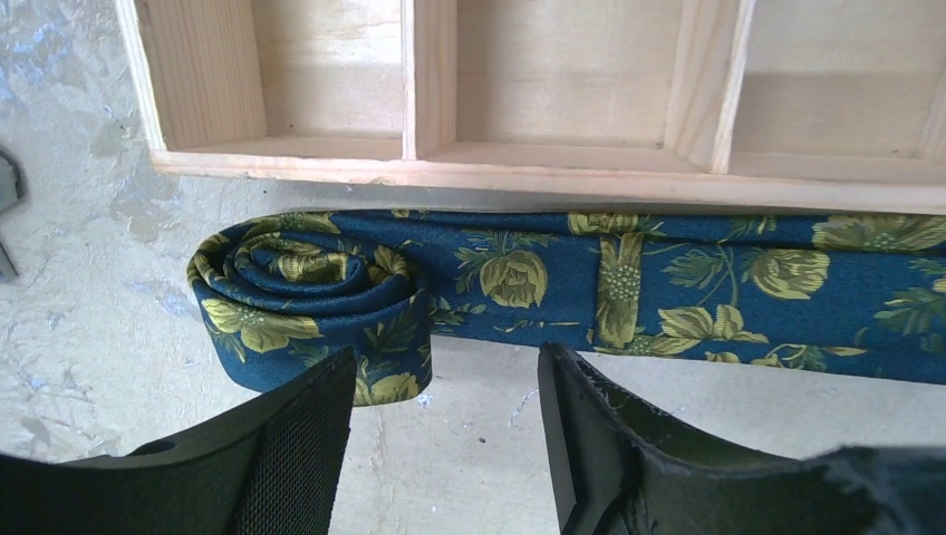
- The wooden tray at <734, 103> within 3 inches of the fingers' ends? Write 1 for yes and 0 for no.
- 0
